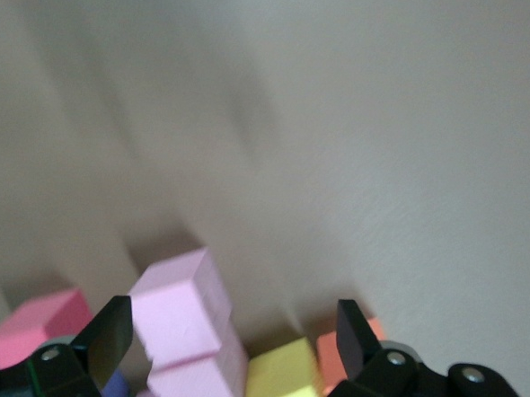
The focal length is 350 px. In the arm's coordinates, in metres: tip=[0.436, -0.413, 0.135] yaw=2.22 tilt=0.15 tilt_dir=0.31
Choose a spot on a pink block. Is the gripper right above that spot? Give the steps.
Pink block: pixel (59, 313)
Spot straight below the gripper: (253, 219)
Offset right in the image: about -0.167 m
Offset up in the image: about -0.075 m
Image right, in the arm's axes = (cos(yaw), sin(yaw)) = (cos(2.22), sin(2.22)) = (-0.605, 0.797)
Image up, in the arm's axes = (-sin(yaw), cos(yaw)) = (-0.797, -0.605)
Move = offset right * image right + offset up * image up = -0.167 * (-0.605, 0.797) + (-0.075) * (-0.797, -0.605) = (0.161, -0.088) m
Goal = tip + move = (0.436, -0.413) + (0.161, -0.088) = (0.597, -0.501) m
Distance to move = sqrt(0.161^2 + (-0.088)^2) = 0.183 m
Lined up (within 0.02 m)? 0.183 >= 0.02, so no
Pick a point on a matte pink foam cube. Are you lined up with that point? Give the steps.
Matte pink foam cube: pixel (181, 302)
Spot straight below the gripper: (253, 219)
Offset right in the image: about -0.052 m
Offset up in the image: about -0.046 m
Image right, in the arm's axes = (cos(yaw), sin(yaw)) = (cos(2.22), sin(2.22)) = (-0.605, 0.797)
Image up, in the arm's axes = (-sin(yaw), cos(yaw)) = (-0.797, -0.605)
Move = offset right * image right + offset up * image up = -0.052 * (-0.605, 0.797) + (-0.046) * (-0.797, -0.605) = (0.068, -0.014) m
Goal = tip + move = (0.436, -0.413) + (0.068, -0.014) = (0.504, -0.427) m
Distance to move = sqrt(0.068^2 + (-0.014)^2) = 0.069 m
Lined up (within 0.02 m)? 0.069 >= 0.02, so no
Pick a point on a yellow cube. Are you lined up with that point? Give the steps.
Yellow cube: pixel (285, 372)
Spot straight below the gripper: (253, 219)
Offset right in the image: about 0.027 m
Offset up in the image: about -0.130 m
Image right, in the arm's axes = (cos(yaw), sin(yaw)) = (cos(2.22), sin(2.22)) = (-0.605, 0.797)
Image up, in the arm's axes = (-sin(yaw), cos(yaw)) = (-0.797, -0.605)
Move = offset right * image right + offset up * image up = 0.027 * (-0.605, 0.797) + (-0.130) * (-0.797, -0.605) = (0.087, 0.100) m
Goal = tip + move = (0.436, -0.413) + (0.087, 0.100) = (0.523, -0.313) m
Distance to move = sqrt(0.087^2 + 0.100^2) = 0.133 m
Lined up (within 0.02 m)? 0.133 >= 0.02, so no
